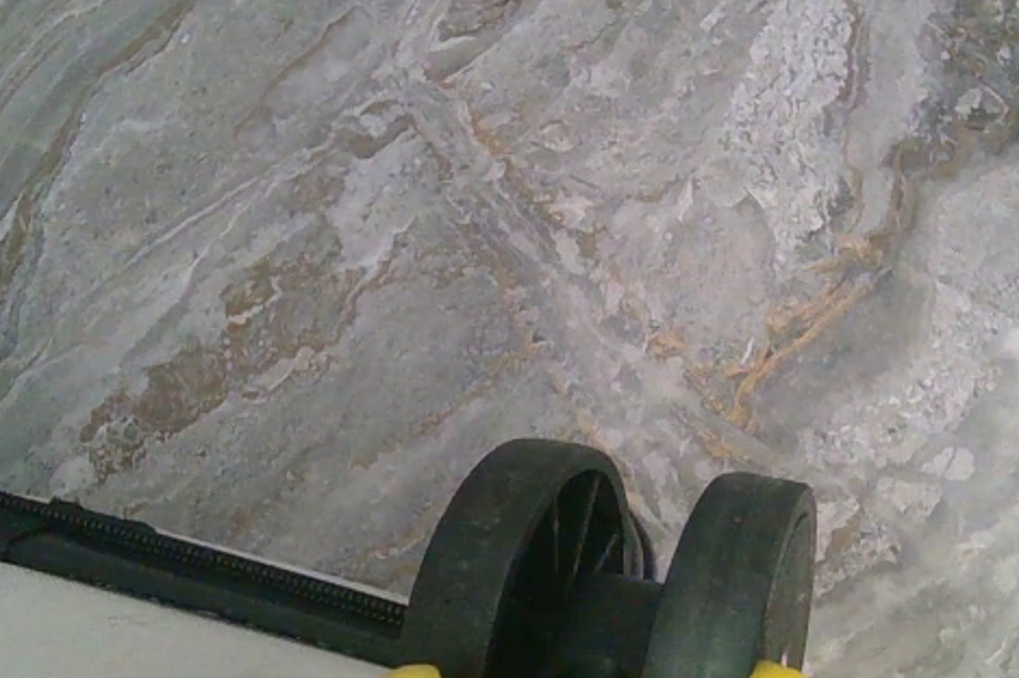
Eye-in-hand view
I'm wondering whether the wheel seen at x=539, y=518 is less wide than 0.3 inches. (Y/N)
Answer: N
